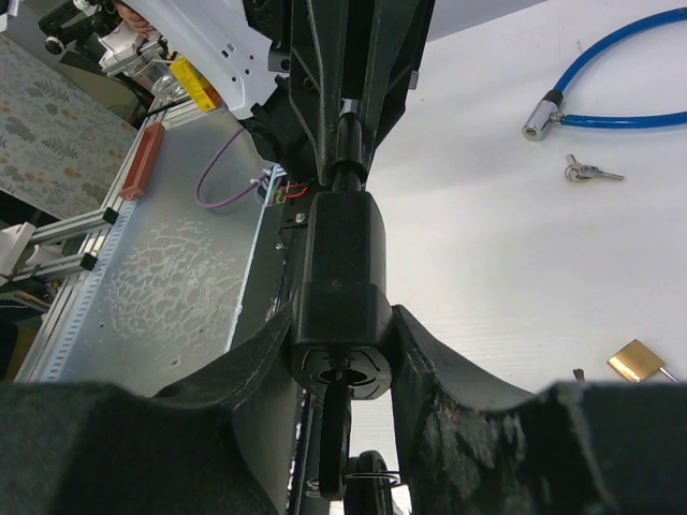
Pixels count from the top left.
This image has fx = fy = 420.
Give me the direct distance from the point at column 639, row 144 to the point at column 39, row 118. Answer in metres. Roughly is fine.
2.40 metres
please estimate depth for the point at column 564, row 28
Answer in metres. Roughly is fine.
0.56 metres
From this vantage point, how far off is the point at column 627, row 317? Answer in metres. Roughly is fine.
0.36 metres
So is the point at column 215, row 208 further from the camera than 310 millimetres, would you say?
yes
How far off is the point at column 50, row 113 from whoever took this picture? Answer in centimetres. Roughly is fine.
201 centimetres
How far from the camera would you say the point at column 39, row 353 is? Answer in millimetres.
713 millimetres
